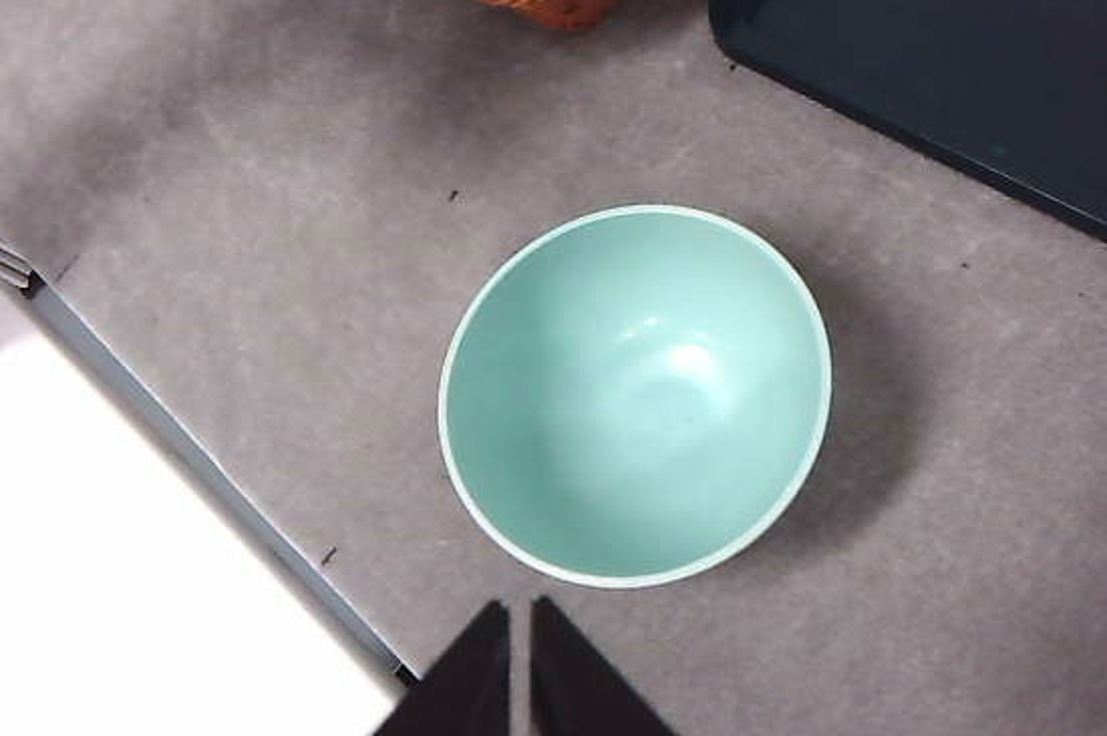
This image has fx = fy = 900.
To fit around the teal bowl, the fingers should spread 12.1 cm.
Along the camera's viewing axis, the black tray is 31.5 cm out.
The distance from the camera to the teal bowl is 32.3 cm.
